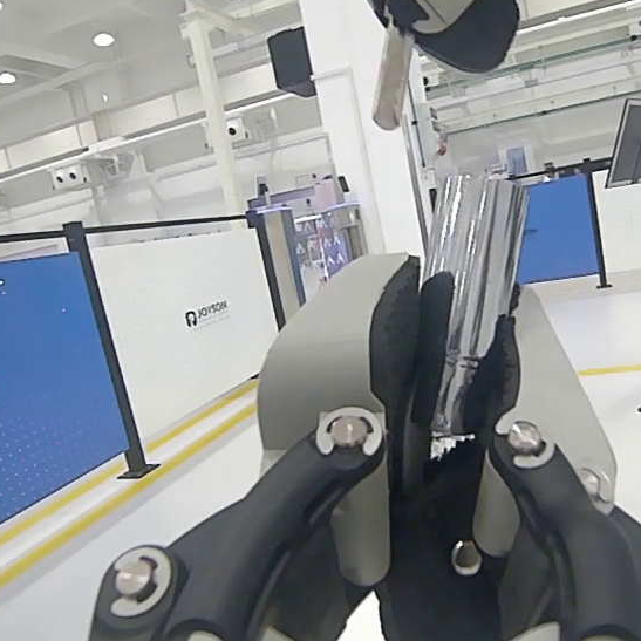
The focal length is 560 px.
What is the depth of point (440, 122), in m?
5.72
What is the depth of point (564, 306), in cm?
460.4
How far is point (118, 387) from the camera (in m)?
2.61
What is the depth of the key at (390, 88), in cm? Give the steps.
Physical size ≈ 2.4 cm
Edges: (383, 130), (401, 31)
Size in the image = √((401 - 383)² + (130 - 31)²) = 101 px
Depth = focal length · physical size / size in the image = 560 · 2.4 / 101 = 13.3 cm
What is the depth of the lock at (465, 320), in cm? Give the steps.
Physical size ≈ 5.3 cm
Edges: (452, 438), (483, 176)
Size in the image = √((483 - 452)² + (438 - 176)²) = 264 px
Depth = focal length · physical size / size in the image = 560 · 5.3 / 264 = 11.2 cm
